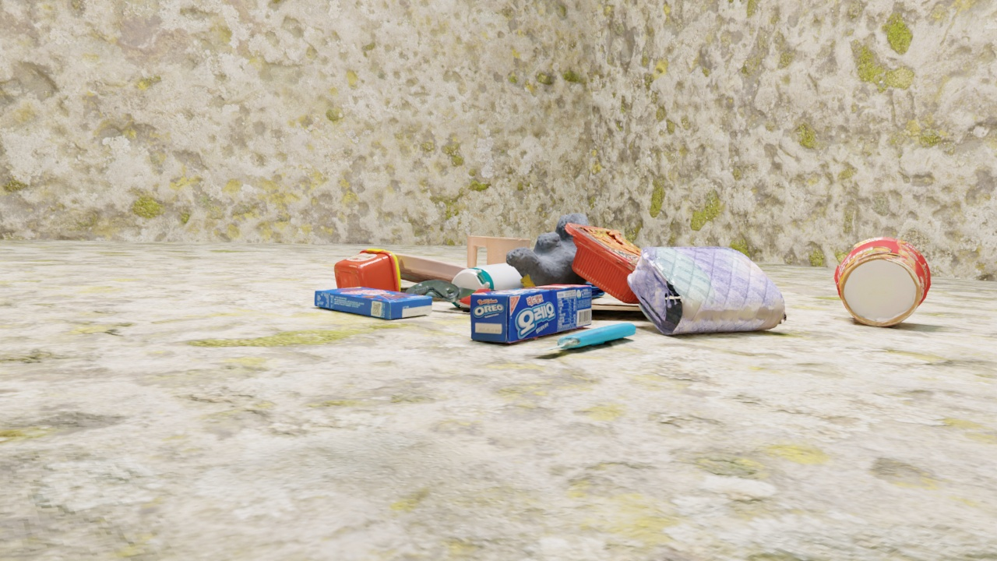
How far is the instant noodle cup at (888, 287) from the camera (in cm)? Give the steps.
Edges: (833, 279), (930, 279)
Real size across the view ≈ 15.1 cm
Size in the image = 930 - 833 = 97 px
Focal length ≈ 710 px
Depth = focal length * real size / size in the image = 710 * 15.1 / 97 = 110.5 cm
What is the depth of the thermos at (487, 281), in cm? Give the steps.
Edges: (455, 301), (522, 277)
Real size across the view ≈ 11.6 cm
Size in the image = sqrt((522 - 455)^2 + (301 - 277)^2) = 71 px
Depth = focal length * real size / size in the image = 710 * 11.6 / 71 = 116.0 cm
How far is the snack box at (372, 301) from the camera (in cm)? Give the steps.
Edges: (314, 294), (432, 310)
Real size across the view ≈ 16.9 cm
Size in the image = sqrt((432 - 314)^2 + (310 - 294)^2) = 119 px
Depth = focal length * real size / size in the image = 710 * 16.9 / 119 = 100.8 cm
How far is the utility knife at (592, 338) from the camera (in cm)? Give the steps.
Edges: (557, 344), (635, 328)
Real size across the view ≈ 8.9 cm
Size in the image = sqrt((635 - 557)^2 + (344 - 328)^2) = 80 px
Depth = focal length * real size / size in the image = 710 * 8.9 / 80 = 79.0 cm
